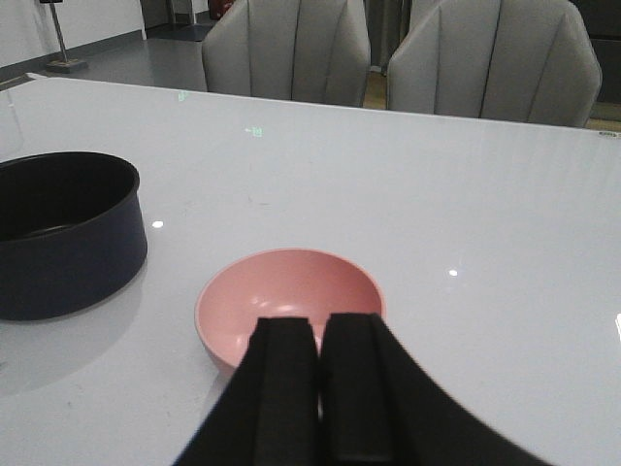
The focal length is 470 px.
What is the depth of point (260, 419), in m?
0.078
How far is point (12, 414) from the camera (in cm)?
33.5
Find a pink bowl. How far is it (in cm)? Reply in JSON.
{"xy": [309, 283], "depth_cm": 40.8}
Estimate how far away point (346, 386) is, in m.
0.089
